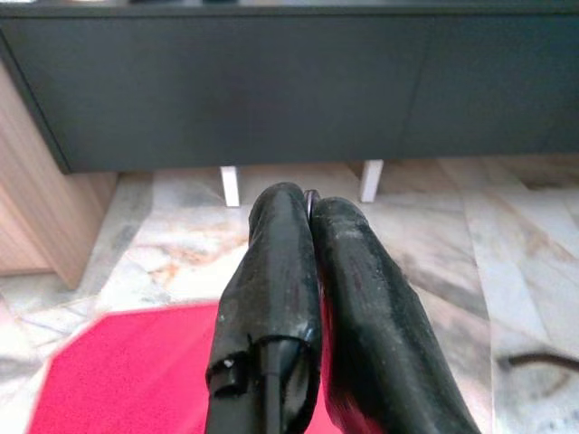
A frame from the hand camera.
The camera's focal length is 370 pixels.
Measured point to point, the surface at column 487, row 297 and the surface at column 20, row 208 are 101.4 cm apart.
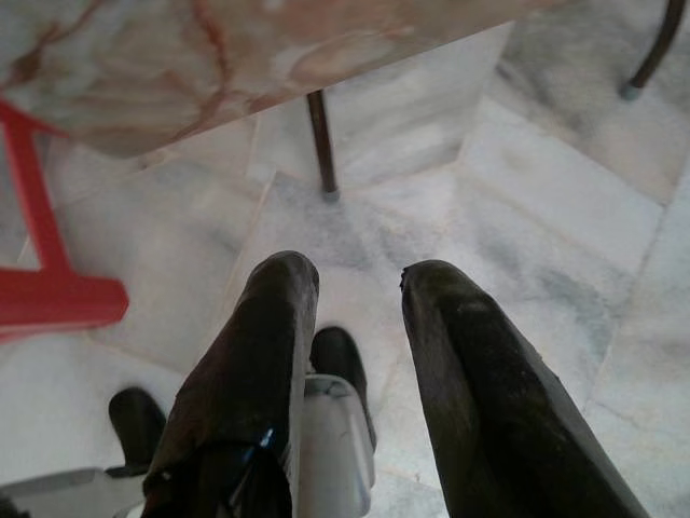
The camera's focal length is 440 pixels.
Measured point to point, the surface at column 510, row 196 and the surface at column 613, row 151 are 16.9 cm apart.
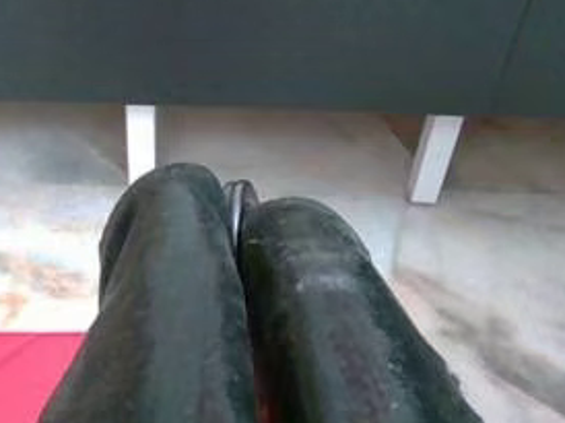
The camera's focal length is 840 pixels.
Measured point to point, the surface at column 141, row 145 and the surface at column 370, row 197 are 33.6 cm apart.
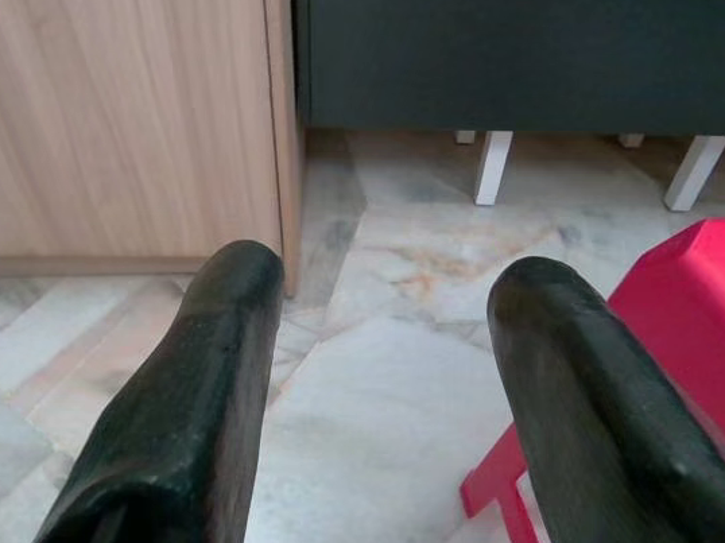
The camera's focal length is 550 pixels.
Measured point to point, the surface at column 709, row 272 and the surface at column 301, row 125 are 68.5 cm apart.
